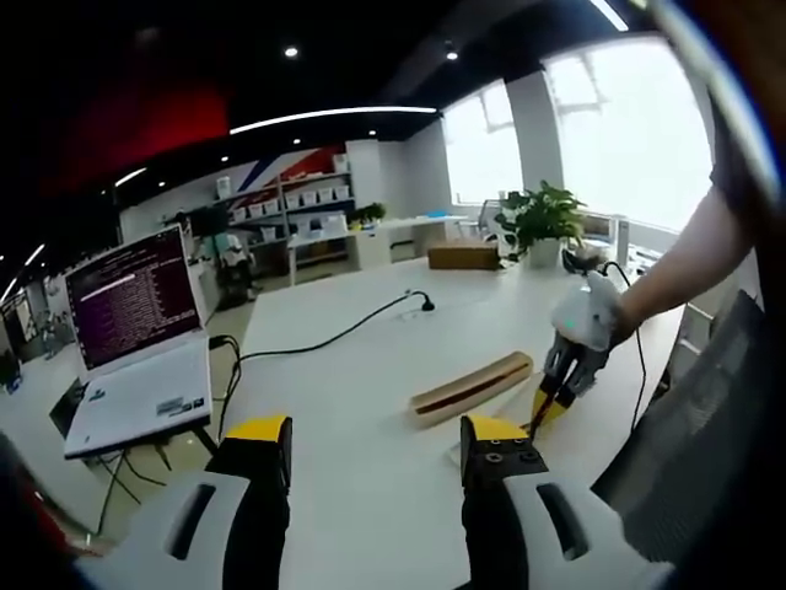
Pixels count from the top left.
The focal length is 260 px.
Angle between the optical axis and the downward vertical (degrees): 70
